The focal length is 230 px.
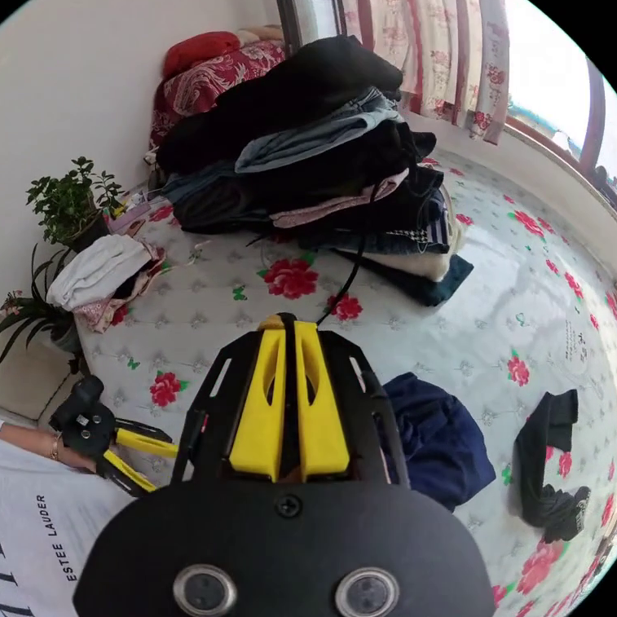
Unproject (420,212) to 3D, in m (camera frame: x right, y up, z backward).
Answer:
(0.257, 0.218, -0.472)

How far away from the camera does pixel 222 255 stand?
0.759 m

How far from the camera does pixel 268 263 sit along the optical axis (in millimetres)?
727

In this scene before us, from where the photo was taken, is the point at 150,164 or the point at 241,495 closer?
the point at 241,495

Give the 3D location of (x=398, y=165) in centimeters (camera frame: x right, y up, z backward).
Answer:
(19.2, 29.5, -41.0)

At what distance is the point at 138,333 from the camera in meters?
0.575

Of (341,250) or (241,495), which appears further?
(341,250)

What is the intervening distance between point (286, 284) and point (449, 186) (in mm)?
1189

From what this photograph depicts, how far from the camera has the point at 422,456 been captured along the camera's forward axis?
1.274 feet

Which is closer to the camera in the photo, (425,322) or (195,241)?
(425,322)

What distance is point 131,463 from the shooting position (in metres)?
0.353

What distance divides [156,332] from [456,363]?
2.752ft

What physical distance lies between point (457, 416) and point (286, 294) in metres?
0.539

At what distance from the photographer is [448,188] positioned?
3.585 ft

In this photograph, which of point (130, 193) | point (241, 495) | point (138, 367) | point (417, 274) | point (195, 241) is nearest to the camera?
point (241, 495)

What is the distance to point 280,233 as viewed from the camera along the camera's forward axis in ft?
2.653

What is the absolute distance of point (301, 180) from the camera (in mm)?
511

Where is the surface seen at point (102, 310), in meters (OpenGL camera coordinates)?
(-0.664, 0.006, -0.549)

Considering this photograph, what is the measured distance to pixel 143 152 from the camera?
1.092 m

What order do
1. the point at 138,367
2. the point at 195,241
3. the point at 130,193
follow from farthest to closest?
the point at 130,193, the point at 195,241, the point at 138,367

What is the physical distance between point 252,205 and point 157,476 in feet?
2.633

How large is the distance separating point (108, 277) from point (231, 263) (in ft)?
1.383

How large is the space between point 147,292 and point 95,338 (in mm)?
255
